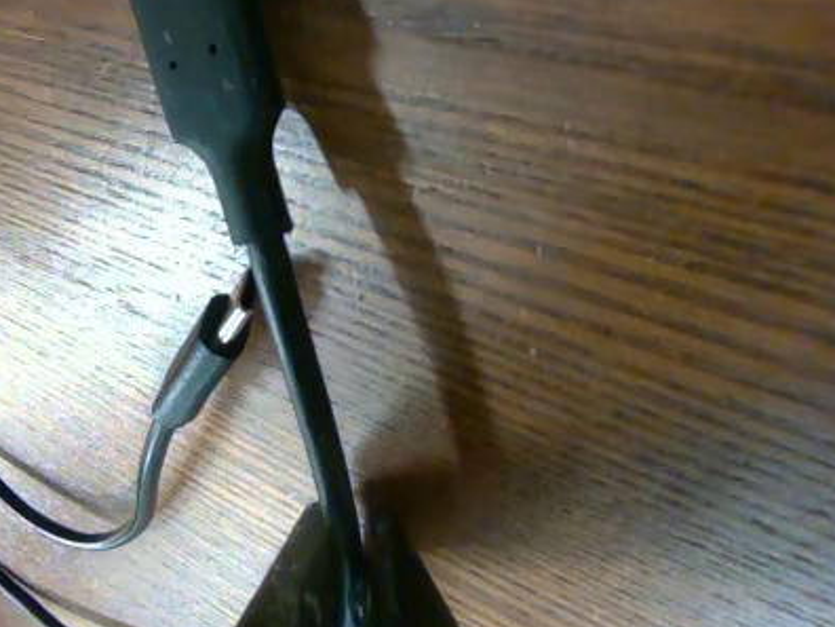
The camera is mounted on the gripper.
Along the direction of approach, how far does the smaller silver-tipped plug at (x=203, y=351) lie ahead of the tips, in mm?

10 mm

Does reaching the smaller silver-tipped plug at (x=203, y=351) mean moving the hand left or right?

left

